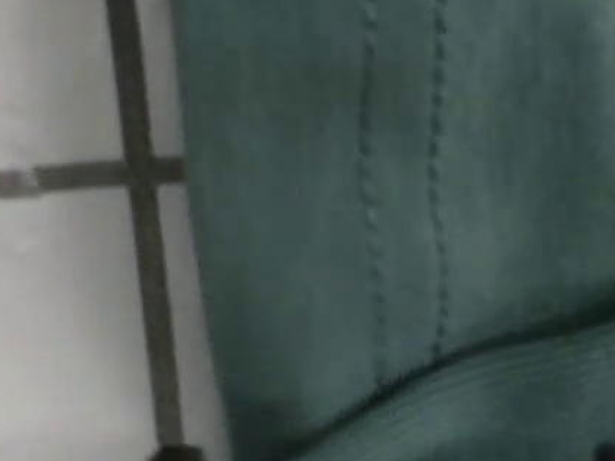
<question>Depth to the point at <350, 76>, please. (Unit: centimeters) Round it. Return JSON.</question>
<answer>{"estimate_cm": 12}</answer>
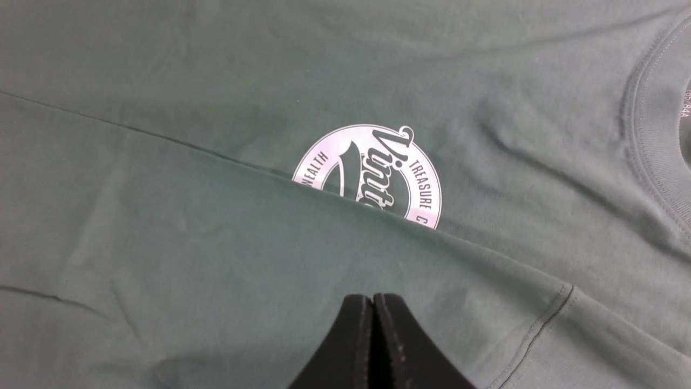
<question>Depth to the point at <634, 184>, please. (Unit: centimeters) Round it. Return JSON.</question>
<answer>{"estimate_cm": 26}</answer>
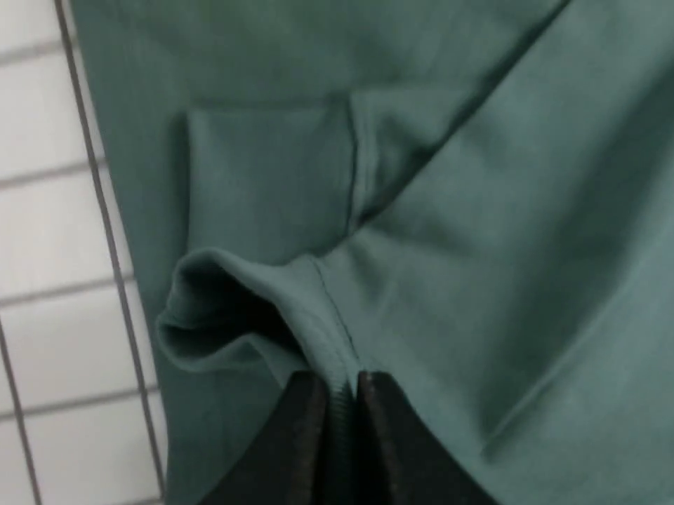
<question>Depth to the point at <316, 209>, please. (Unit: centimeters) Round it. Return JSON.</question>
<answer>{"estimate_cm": 22}</answer>
